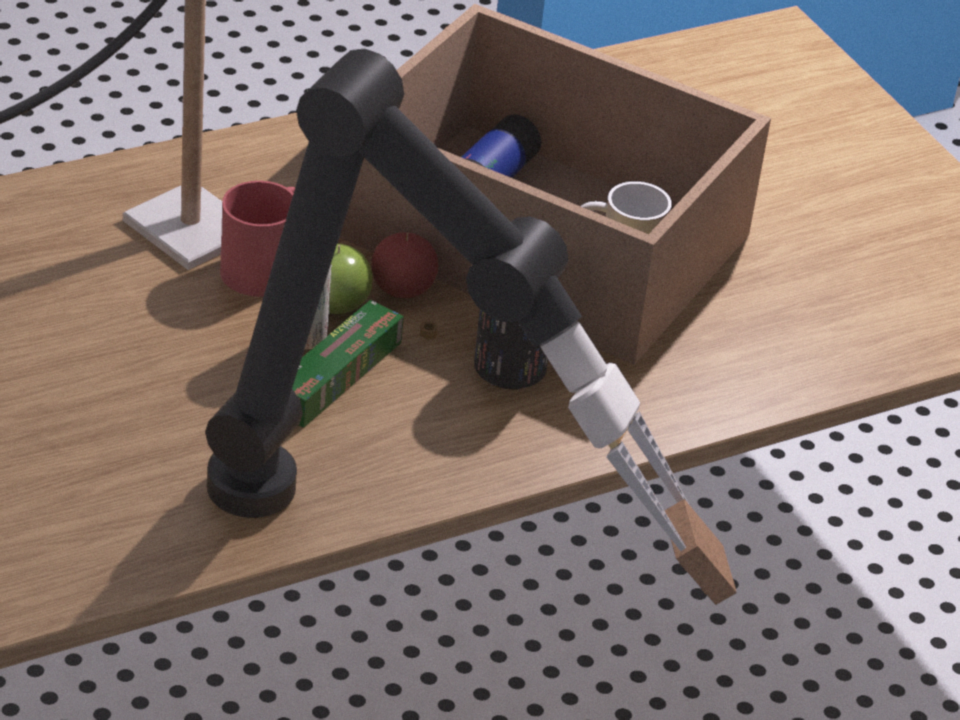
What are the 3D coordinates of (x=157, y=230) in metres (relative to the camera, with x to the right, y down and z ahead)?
(-0.373, -0.150, 3.073)

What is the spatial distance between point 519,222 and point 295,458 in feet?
1.474

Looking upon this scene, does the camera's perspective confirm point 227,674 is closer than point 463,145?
No

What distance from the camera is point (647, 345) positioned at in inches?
118.06

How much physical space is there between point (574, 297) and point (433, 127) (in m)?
0.363

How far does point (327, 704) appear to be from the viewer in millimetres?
3516

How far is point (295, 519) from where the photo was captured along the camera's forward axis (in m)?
2.742

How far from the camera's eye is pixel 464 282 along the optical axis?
120.10 inches

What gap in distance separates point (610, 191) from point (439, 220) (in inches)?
26.55

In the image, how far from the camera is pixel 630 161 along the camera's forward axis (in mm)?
3208

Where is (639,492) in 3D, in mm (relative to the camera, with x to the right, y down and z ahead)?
(147, 122, 2447)

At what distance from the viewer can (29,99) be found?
9.177 ft

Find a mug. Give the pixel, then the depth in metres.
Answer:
(252, 233), 2.963 metres

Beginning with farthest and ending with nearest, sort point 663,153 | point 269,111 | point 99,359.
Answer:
1. point 269,111
2. point 663,153
3. point 99,359

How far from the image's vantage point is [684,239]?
296.7 cm

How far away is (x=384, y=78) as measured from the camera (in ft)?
7.886

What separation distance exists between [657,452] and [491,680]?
106.8 centimetres

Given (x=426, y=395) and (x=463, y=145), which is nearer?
(x=426, y=395)
